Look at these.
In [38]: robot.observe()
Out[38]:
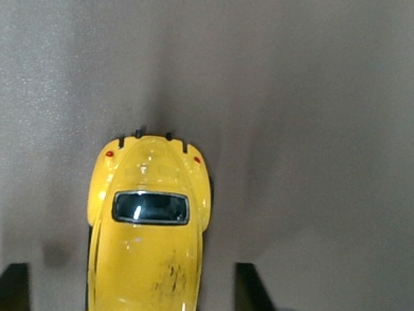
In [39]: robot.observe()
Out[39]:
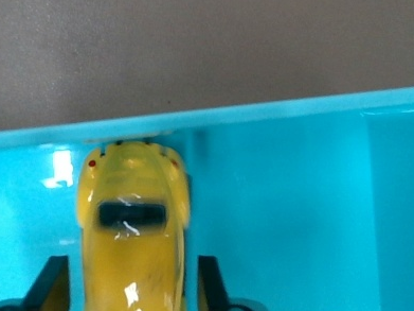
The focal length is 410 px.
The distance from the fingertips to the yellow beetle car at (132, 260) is 3 cm.
